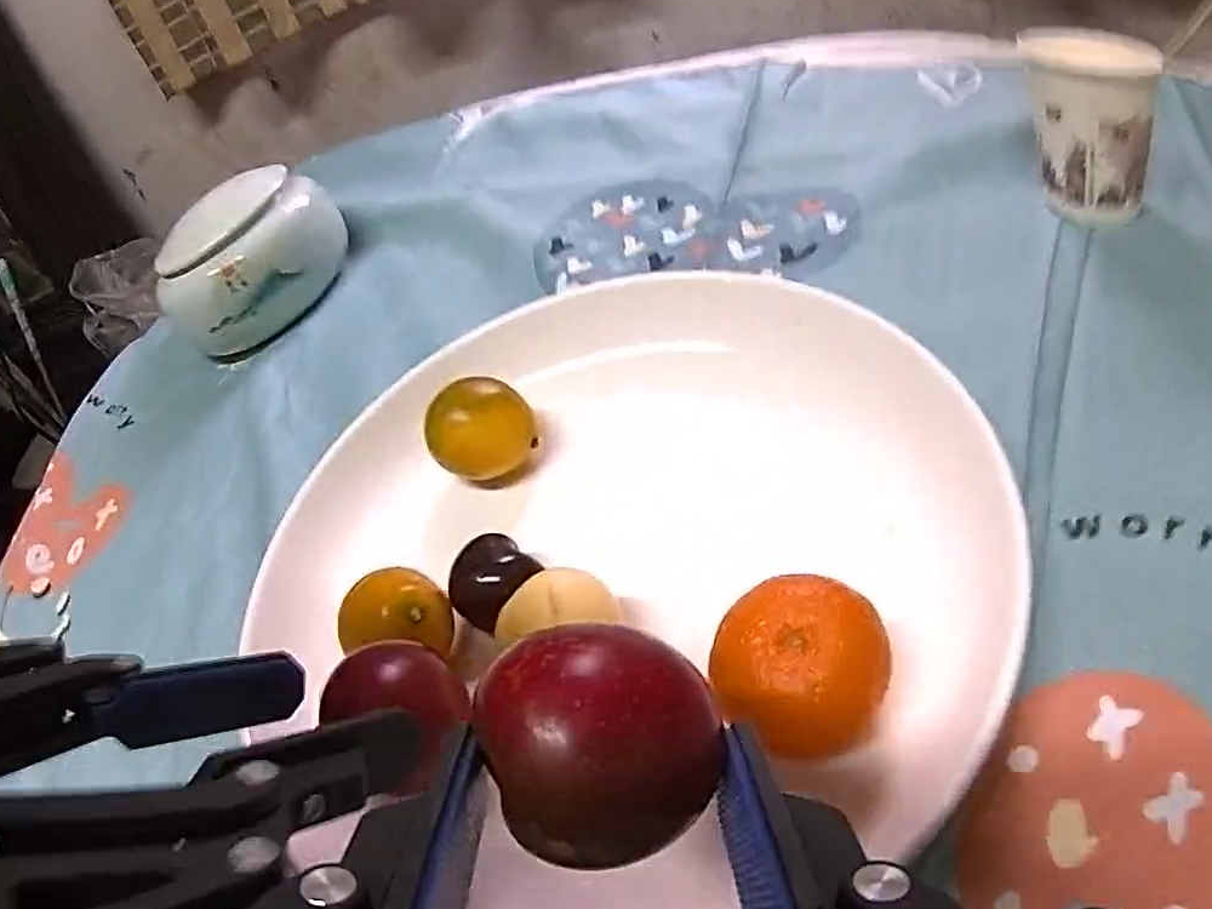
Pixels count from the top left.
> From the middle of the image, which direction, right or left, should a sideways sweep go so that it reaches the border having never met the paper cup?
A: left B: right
A
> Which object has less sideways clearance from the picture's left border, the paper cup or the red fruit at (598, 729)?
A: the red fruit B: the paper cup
A
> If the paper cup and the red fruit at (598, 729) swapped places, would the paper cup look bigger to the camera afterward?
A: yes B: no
A
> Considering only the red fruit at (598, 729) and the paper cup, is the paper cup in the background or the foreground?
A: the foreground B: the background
B
